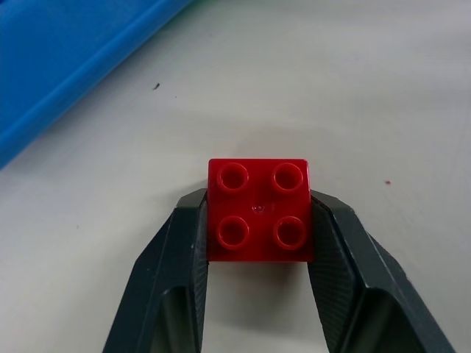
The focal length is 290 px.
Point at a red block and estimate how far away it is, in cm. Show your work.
Location: (259, 198)
Edge pixels: (260, 159), (260, 260)
Span in pixels = 260 - 159 = 101 px
Actual span ~ 3.2 cm
Distance = focal length * actual span / span in pixels = 290 * 3.2 / 101 = 9.2 cm
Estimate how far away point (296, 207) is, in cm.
9.1
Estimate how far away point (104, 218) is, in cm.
11.5
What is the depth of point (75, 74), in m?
0.105
